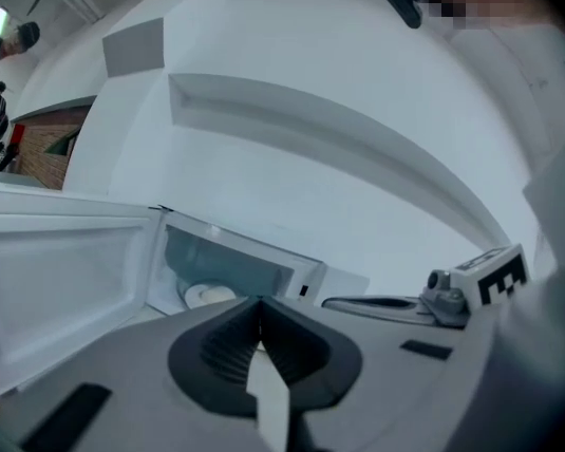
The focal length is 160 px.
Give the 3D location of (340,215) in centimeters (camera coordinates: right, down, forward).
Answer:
(22.5, -3.7, 60.5)

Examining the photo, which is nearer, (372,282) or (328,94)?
(328,94)

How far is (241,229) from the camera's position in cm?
56.7

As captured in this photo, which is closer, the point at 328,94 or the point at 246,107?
the point at 328,94

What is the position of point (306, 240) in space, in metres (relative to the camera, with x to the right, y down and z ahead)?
(0.091, 0.053, 0.595)

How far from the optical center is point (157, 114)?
42.0 centimetres

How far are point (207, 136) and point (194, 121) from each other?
0.104m

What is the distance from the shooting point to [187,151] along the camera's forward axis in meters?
0.535

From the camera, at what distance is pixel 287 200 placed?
582 millimetres

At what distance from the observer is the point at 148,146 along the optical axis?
44.3cm

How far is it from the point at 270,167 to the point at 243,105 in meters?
0.304

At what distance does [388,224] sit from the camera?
63.0 cm

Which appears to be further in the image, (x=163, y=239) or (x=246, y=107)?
(x=246, y=107)

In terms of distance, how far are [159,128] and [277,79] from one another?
19.23 inches

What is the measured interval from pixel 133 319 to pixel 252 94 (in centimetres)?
76.4

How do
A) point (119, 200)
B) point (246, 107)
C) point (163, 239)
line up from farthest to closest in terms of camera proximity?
point (246, 107), point (119, 200), point (163, 239)

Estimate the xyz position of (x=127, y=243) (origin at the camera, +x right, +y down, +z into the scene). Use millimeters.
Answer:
(-253, 33, 191)

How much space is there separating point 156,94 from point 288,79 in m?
0.486

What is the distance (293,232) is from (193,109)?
26.76 inches

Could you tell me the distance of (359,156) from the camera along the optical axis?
0.603m

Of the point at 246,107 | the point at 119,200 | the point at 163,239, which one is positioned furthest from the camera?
the point at 246,107

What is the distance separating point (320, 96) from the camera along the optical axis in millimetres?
418

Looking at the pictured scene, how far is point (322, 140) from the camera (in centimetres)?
58.5
